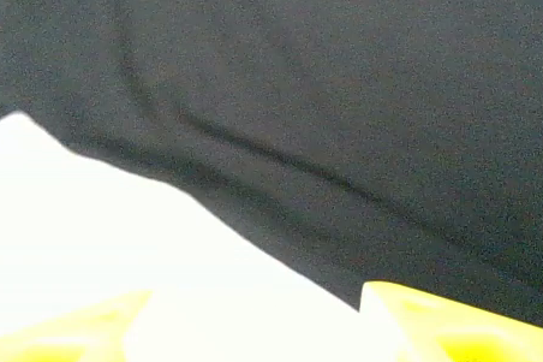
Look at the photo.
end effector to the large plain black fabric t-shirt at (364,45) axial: 11.5 centimeters
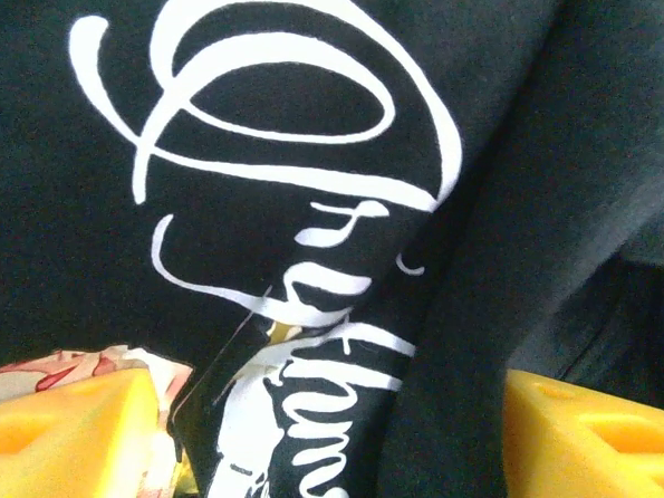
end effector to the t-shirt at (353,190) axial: 1.3 centimeters
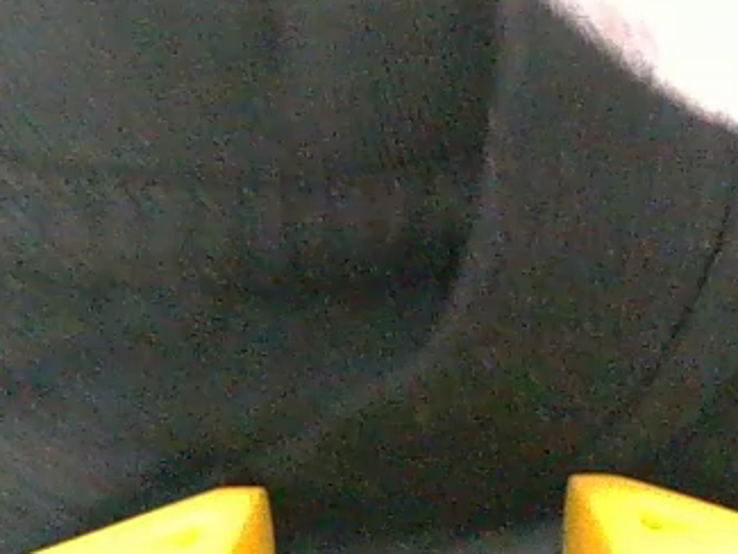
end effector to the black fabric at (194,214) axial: 1.4 centimeters
